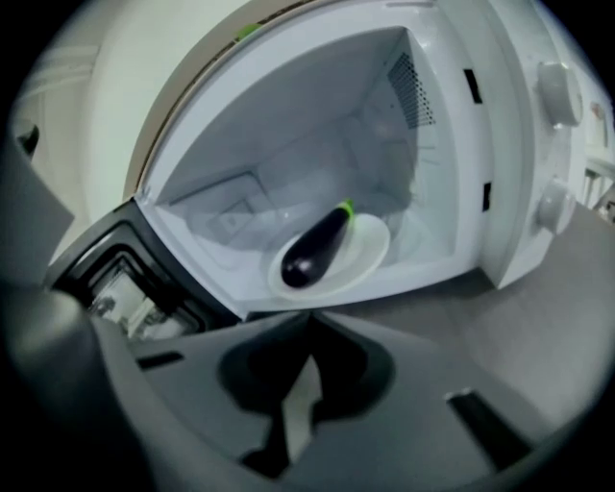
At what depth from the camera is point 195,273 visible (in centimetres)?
16.1

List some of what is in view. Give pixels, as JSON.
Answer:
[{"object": "dark-windowed microwave door", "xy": [115, 264]}, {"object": "glossy dark purple eggplant", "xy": [317, 252]}, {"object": "round white plate", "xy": [371, 252]}]

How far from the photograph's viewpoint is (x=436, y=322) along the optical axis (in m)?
0.099

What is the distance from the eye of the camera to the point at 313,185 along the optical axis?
34.0cm

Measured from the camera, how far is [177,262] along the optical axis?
0.145 m

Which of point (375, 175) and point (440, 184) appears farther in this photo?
point (375, 175)

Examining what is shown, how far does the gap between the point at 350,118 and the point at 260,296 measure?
0.353 m

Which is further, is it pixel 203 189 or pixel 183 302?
pixel 203 189

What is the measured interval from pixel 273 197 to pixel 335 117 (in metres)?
0.242

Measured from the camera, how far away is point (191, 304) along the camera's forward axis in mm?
153

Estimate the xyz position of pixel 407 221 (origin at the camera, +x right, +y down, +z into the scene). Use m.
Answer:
(0.118, -0.027, 0.154)

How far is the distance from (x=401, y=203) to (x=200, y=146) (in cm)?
24.9

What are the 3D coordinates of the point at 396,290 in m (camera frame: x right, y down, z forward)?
(0.086, 0.047, 0.128)

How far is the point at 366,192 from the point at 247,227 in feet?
0.878

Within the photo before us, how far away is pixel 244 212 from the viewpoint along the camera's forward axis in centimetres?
30.6

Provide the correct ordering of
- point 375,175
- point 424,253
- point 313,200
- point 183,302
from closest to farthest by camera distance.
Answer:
point 424,253 < point 183,302 < point 375,175 < point 313,200

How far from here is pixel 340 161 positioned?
0.293m

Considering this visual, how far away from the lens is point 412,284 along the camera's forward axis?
0.121 meters
